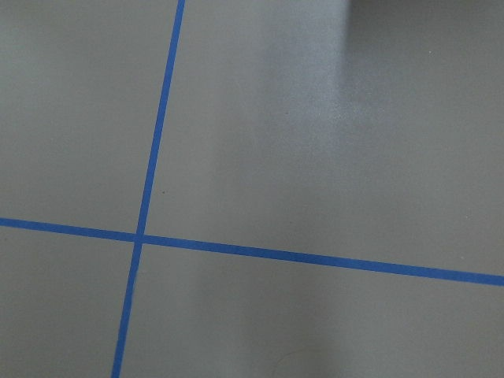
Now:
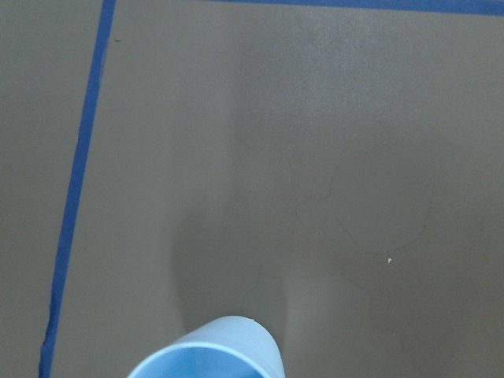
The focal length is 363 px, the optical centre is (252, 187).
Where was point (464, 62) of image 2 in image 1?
[351, 298]
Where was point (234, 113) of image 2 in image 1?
[214, 324]
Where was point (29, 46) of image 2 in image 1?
[87, 272]
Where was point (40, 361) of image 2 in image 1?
out of view
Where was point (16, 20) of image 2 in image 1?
[78, 255]
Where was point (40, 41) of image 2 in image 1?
[94, 270]
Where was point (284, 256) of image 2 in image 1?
out of view
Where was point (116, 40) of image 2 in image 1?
[142, 272]
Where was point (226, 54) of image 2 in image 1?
[209, 285]
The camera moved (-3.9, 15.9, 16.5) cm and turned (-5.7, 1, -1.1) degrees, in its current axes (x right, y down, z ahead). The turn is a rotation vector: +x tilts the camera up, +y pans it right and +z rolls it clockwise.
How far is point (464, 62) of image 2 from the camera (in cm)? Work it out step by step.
Same point in image 1: (351, 298)
Lens distortion: small
Without the rotation = (351, 298) rotated by (5.7, -1, 1.1) degrees = (340, 261)
Shift in y = 261 - 62 = 199 px
Pixels from centre = 261 - 187 = 74 px
Depth = (focal length * move down - pixels from centre * move ahead) / shift = (363 * 15.9 - 74 * 16.5) / 199 = (5771.7 - 1221) / 199 = 4550.7 / 199 = 22.9 cm
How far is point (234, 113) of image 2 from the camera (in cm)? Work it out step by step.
Same point in image 1: (214, 324)
Lens distortion: small
Without the rotation = (214, 324) rotated by (5.7, -1, 1.1) degrees = (207, 284)
Shift in y = 284 - 113 = 171 px
Pixels from centre = 284 - 187 = 97 px
Depth = (focal length * move down - pixels from centre * move ahead) / shift = (363 * 15.9 - 97 * 16.5) / 171 = (5771.7 - 1600.5) / 171 = 4171.2 / 171 = 24.4 cm
